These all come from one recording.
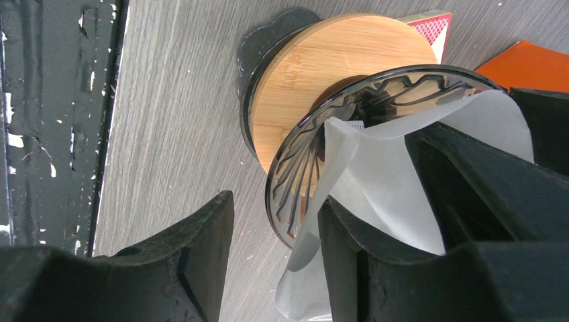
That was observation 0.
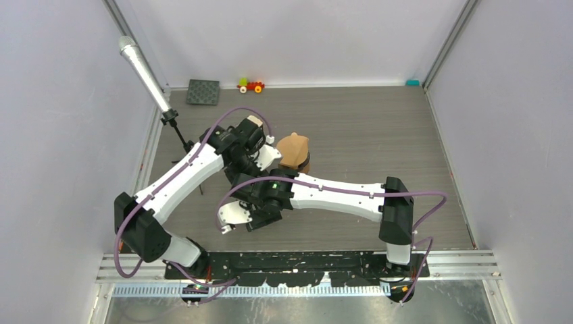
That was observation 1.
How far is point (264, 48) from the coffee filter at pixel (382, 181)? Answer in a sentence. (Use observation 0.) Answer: The distance is about 15.4 centimeters.
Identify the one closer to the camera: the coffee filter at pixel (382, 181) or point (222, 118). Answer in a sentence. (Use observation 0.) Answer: The coffee filter at pixel (382, 181) is nearer.
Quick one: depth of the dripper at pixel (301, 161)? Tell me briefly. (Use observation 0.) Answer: About 14.9 centimeters.
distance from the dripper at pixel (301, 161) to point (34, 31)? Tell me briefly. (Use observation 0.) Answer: Best guess: 19.3 centimeters.
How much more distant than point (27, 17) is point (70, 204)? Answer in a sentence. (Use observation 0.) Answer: The gap is 8.4 centimeters.
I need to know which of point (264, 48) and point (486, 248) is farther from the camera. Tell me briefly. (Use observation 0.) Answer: Farther: point (264, 48)
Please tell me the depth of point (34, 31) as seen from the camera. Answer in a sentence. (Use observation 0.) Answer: I'd say 18.6 centimeters.
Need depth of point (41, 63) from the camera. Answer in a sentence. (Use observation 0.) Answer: The camera is 19.7 centimeters from point (41, 63).
